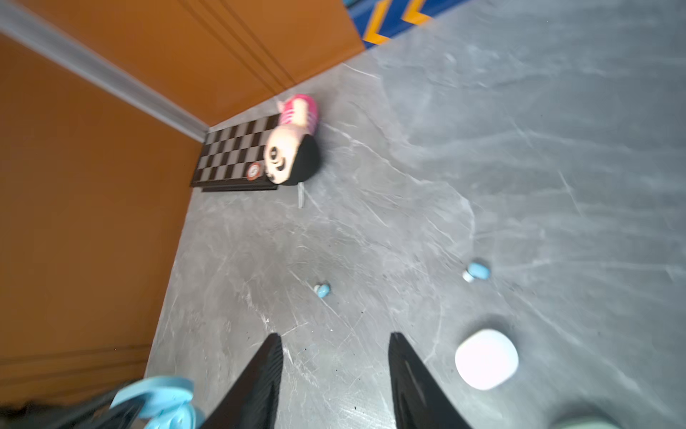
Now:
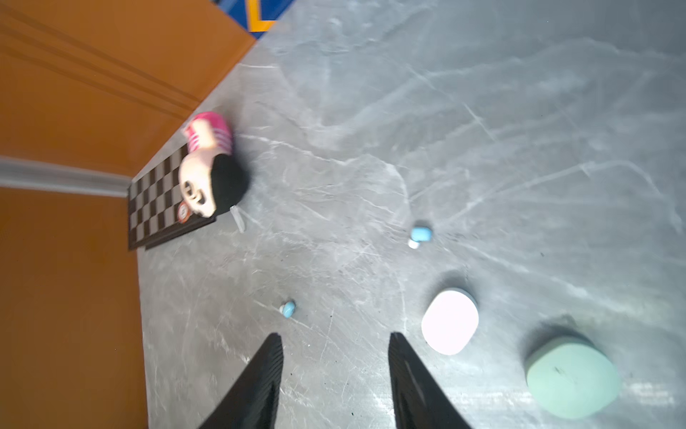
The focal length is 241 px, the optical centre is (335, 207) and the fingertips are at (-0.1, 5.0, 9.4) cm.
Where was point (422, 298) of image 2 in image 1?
[460, 329]
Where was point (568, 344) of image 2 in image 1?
[600, 423]
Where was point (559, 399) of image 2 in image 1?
out of view
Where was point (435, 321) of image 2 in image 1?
[469, 354]
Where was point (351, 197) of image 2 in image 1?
[416, 214]
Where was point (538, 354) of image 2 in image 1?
[567, 423]
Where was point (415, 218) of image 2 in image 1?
[475, 255]
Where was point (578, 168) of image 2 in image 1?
[663, 268]
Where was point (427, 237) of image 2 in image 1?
[484, 276]
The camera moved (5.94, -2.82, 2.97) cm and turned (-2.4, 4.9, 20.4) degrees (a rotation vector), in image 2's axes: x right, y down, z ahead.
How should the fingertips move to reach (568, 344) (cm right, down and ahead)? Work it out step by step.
Same point in image 1: (600, 423)
Lens distortion: small, but non-square pixels can throw off triangulation
Depth by eye ≈ 18.5 cm
Right of the camera ≈ 18.0 cm
Down from the camera ≈ 9.9 cm
Offset = (right, down, depth) - fingertips = (18.0, 9.9, 18.5) - (-0.1, 5.0, 9.4) = (18.1, 4.9, 9.1) cm
If I closed now, would that point be between the fingertips? no
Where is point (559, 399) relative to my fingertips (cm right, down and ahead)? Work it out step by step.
Same point in image 1: out of view, so can't triangulate
Depth by eye ≈ 18.4 cm
Right of the camera ≈ 17.2 cm
Down from the camera ≈ 13.8 cm
Offset = (right, down, depth) - fingertips = (17.2, 13.8, 18.4) - (-0.1, 5.0, 9.4) = (17.3, 8.8, 9.0) cm
If I closed now, would that point be between the fingertips? no
